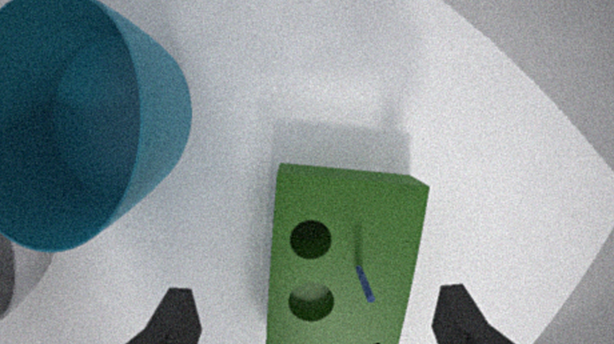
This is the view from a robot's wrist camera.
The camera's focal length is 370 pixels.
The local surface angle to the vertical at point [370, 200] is 90 deg.
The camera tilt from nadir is 9 deg.
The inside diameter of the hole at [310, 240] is 0.024 m.
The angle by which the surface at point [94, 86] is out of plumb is 90 deg.
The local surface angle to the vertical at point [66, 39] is 5 deg.
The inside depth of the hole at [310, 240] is 0.034 m.
